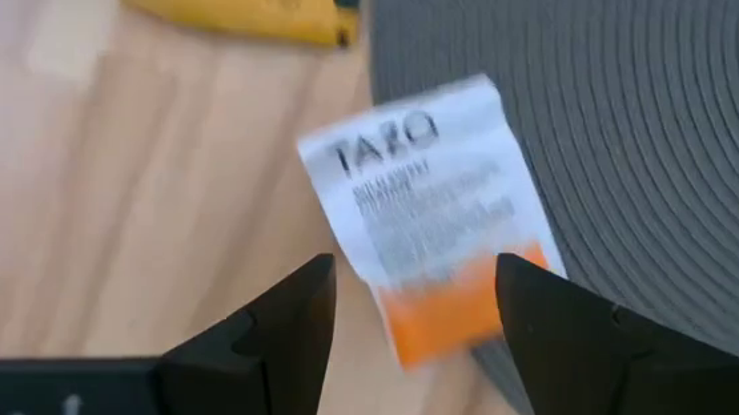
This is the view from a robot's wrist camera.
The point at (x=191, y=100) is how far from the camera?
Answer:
142 millimetres.
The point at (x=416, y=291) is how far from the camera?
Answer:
138 millimetres.
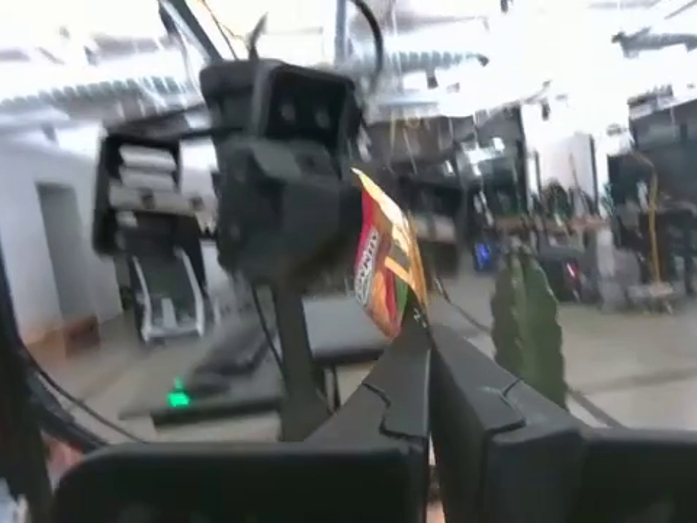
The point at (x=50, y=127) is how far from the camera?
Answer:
4854 millimetres.
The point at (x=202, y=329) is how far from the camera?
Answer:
3782 millimetres.
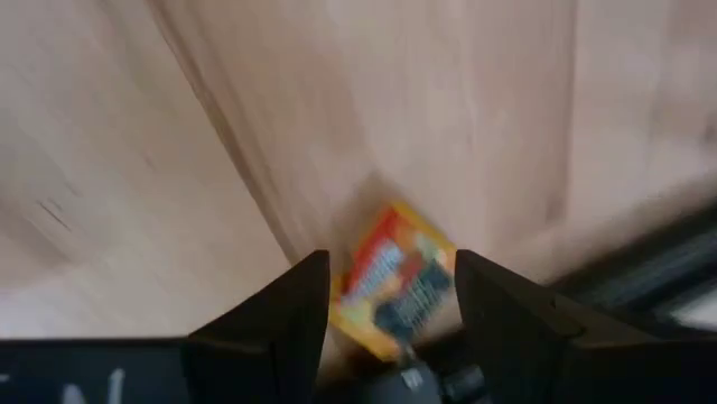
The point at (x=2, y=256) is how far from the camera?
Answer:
116 millimetres.
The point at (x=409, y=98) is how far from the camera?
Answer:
133 millimetres.
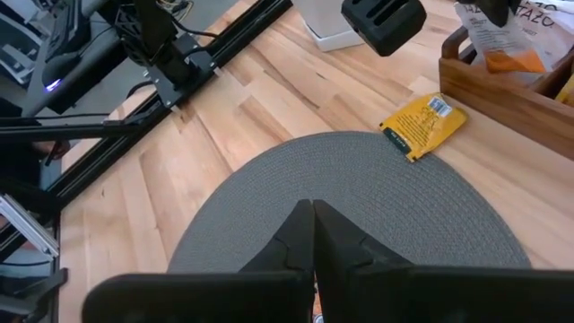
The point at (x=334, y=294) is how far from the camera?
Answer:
74 millimetres.
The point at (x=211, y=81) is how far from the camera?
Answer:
553 millimetres.
